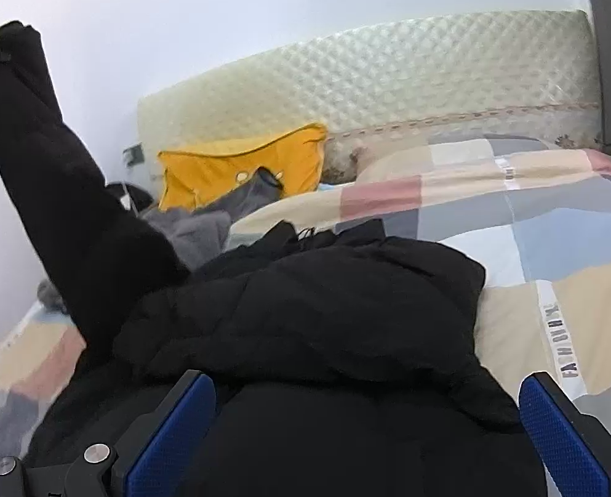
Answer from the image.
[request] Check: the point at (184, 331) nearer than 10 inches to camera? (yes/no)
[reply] No
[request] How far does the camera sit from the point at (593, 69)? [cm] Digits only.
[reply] 88.8
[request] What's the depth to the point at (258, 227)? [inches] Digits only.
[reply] 34.8
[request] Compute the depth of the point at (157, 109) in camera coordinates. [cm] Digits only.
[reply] 136.7
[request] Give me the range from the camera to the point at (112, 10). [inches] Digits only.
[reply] 52.0
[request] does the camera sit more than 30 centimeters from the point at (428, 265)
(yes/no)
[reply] Yes
